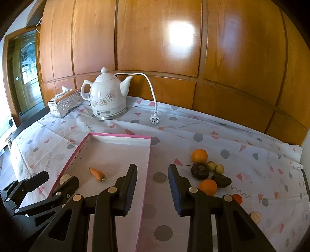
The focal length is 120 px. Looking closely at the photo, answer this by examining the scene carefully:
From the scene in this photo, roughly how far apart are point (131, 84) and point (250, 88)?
515mm

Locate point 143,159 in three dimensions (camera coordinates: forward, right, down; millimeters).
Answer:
(279, -20, 58)

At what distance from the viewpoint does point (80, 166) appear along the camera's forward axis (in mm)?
247

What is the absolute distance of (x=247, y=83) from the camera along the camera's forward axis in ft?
1.034

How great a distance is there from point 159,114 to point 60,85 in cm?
87.6

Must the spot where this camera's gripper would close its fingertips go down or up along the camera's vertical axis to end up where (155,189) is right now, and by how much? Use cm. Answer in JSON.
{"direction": "down", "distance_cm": 7.1}

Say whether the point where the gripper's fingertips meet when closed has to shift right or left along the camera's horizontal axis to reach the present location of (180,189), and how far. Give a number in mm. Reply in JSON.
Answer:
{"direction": "right", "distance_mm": 19}

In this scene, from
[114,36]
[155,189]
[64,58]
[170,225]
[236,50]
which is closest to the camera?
[170,225]

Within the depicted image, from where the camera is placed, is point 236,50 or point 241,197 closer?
point 241,197

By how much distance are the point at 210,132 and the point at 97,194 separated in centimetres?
38.5

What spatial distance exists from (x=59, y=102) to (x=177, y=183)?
0.602m

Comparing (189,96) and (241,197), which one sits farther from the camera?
(189,96)

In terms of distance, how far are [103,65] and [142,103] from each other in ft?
0.995

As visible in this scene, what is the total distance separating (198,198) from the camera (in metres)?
0.066

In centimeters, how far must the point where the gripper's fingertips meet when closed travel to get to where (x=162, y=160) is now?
15.5

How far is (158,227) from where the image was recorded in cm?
15.7

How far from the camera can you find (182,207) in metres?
0.064

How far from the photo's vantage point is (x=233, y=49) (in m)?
0.267

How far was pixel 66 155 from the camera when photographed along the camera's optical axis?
0.275 metres

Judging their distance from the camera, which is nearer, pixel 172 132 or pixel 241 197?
pixel 241 197

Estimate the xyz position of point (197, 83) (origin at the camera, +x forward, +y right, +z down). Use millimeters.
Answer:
(411, 176, -199)

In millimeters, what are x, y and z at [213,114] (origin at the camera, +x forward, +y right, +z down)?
(444, 254, -87)

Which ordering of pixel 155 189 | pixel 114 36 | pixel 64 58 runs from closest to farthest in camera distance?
pixel 155 189
pixel 114 36
pixel 64 58

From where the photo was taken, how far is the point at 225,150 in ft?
1.030

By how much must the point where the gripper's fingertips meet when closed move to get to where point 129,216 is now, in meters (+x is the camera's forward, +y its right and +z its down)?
(0.040, -0.041, 0.105)

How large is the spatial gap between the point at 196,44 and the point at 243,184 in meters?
0.472

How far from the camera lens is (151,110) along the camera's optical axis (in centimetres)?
48.6
